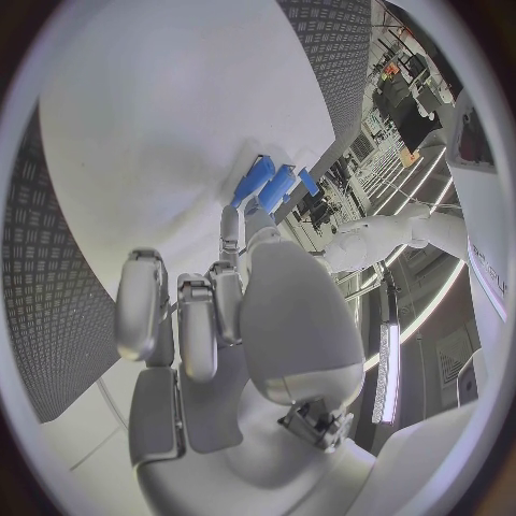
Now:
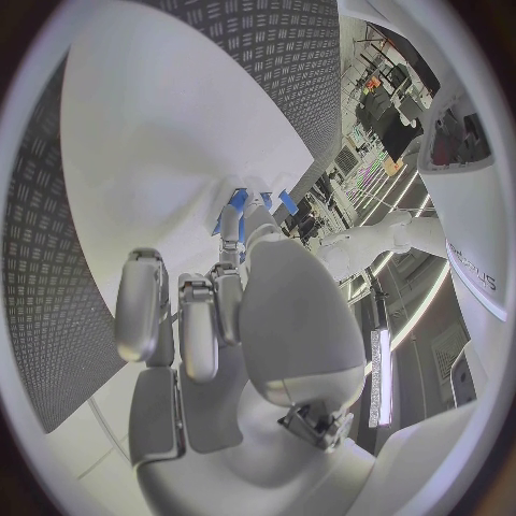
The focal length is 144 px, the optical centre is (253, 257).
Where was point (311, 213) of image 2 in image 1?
[324, 198]
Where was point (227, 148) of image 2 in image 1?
[249, 103]
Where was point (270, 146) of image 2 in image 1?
[296, 112]
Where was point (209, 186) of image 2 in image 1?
[224, 150]
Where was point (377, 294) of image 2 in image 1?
[389, 287]
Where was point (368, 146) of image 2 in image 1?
[384, 134]
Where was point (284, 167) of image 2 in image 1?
[307, 141]
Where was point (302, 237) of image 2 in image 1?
[314, 222]
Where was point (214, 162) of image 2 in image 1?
[233, 119]
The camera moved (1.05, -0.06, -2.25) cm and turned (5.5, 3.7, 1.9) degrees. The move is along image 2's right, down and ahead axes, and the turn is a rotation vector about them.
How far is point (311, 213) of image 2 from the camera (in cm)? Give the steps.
Same point in image 1: (324, 198)
Lens distortion: too large to triangulate
Depth ≈ 173.9 cm
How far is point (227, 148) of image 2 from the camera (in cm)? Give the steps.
Same point in image 1: (249, 103)
Lens distortion: too large to triangulate
Depth ≈ 9.4 cm
